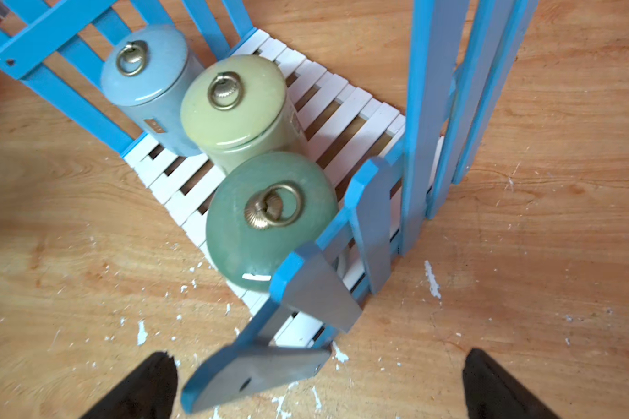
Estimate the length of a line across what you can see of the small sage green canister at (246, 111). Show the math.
Actual size: about 7.3 cm
Edge pixels: (187, 133), (288, 97)
Size in pixels = sqrt((288 - 187)^2 + (133 - 97)^2) = 107 px
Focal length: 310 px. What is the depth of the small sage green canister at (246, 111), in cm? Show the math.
Depth = focal length * actual size / size in pixels = 310 * 7.3 / 107 = 21.1 cm
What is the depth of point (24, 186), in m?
0.381
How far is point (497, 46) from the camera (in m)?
0.134
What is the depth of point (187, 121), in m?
0.216
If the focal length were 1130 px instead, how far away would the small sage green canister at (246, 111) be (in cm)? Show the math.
Depth = focal length * actual size / size in pixels = 1130 * 7.3 / 107 = 77.1 cm
